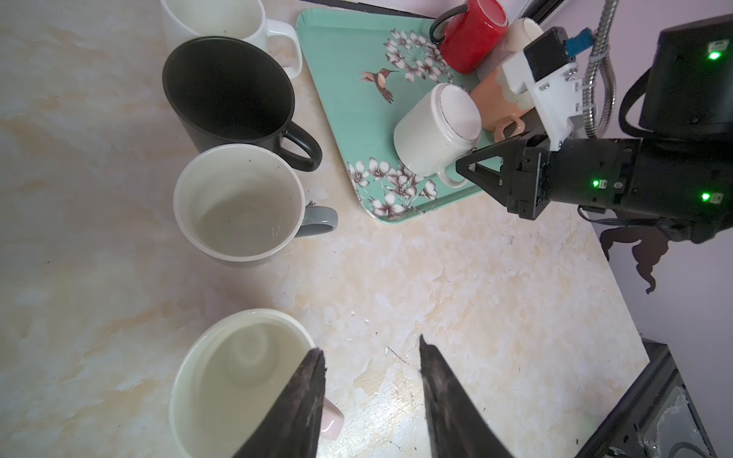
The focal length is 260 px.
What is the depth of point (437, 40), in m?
0.461
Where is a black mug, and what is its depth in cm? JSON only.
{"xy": [229, 87], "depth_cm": 22.8}
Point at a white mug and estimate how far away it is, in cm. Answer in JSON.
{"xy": [214, 20], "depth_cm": 24.3}
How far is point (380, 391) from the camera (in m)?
0.278
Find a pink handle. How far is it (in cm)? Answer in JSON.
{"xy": [331, 421], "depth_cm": 17.7}
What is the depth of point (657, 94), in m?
0.175
